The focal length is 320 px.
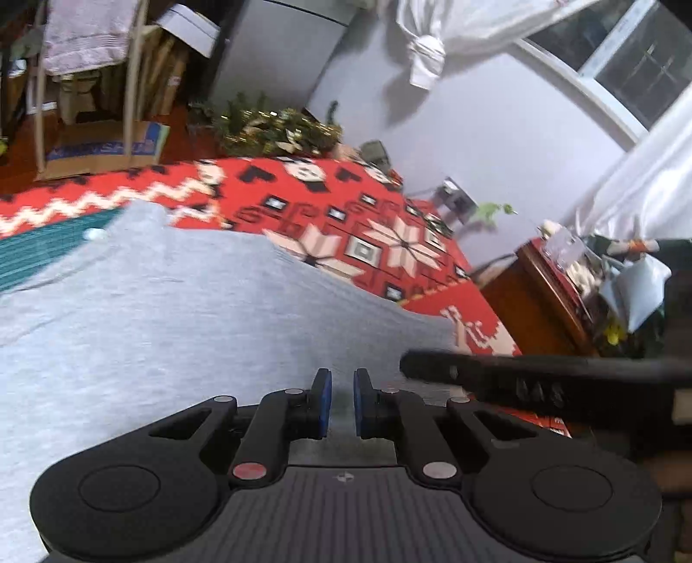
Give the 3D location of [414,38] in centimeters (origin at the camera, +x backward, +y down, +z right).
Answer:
(-89.4, -99.4, 25.7)

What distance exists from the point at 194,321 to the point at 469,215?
42.82 inches

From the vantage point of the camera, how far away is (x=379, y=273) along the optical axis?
1.001ft

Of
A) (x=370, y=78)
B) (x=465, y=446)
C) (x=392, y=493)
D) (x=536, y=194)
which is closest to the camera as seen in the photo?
(x=392, y=493)

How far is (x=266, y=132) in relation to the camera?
119.4 centimetres

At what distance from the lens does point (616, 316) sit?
474 millimetres

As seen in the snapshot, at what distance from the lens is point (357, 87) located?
49.49 inches

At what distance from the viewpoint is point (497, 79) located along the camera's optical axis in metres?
0.834

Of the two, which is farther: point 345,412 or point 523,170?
point 523,170

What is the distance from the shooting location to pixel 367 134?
4.327ft

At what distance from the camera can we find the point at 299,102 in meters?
1.392

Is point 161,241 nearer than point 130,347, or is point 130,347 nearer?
point 130,347

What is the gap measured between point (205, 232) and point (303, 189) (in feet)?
0.446

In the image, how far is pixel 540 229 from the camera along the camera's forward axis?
699mm

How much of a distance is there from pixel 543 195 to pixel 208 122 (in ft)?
4.367

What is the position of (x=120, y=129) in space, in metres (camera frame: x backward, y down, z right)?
(-0.900, -0.677, -0.892)

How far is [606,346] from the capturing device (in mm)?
532

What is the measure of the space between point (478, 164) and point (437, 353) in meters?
1.067

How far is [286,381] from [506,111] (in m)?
1.128

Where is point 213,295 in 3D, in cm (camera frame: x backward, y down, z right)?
(-19.9, -0.4, -8.7)

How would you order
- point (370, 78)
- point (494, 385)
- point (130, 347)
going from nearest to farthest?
1. point (494, 385)
2. point (130, 347)
3. point (370, 78)

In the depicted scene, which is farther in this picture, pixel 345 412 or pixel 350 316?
pixel 350 316

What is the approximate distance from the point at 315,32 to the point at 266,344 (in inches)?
58.15
